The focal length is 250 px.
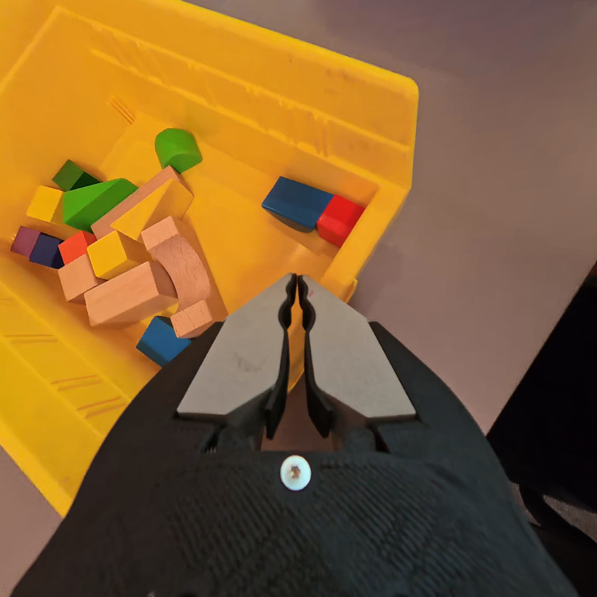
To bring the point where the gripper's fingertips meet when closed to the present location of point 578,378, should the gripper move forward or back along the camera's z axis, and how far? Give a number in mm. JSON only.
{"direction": "forward", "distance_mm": 100}

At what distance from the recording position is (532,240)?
0.575 ft

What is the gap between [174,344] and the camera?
0.623 ft

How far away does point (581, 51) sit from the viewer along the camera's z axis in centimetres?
19.0

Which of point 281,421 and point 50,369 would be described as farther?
point 281,421

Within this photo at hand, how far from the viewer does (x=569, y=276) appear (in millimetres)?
168

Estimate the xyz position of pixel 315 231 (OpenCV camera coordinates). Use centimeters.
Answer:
(1.4, -5.4, 20.2)

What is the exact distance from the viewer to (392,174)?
13.9cm

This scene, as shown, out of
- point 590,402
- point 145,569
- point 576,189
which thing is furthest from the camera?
point 590,402

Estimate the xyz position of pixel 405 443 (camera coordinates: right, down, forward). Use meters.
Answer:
(0.025, 0.034, 0.058)

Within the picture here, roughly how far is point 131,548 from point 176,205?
0.734 feet

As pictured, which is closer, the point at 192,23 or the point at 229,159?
the point at 192,23

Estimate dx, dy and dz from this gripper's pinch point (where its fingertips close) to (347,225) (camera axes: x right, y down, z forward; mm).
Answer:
(34, -36, 19)

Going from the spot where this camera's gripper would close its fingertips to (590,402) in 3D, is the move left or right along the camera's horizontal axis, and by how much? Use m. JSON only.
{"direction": "right", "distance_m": 0.284}

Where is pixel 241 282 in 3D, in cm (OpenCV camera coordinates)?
(-4.7, -1.3, 20.6)

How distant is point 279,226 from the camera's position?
208mm

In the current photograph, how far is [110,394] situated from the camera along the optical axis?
150 millimetres

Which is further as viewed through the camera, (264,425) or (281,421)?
(281,421)

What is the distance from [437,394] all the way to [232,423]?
5.6cm

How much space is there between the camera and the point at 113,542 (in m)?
0.041

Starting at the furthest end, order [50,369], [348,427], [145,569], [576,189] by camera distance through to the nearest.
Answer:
[576,189], [50,369], [348,427], [145,569]

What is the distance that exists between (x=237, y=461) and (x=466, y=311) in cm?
18.2

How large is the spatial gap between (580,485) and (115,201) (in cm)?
54.6

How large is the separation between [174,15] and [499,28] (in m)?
0.250

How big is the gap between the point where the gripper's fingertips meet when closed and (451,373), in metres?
0.125

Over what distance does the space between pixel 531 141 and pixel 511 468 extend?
1.199 feet

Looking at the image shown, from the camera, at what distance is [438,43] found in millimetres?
212
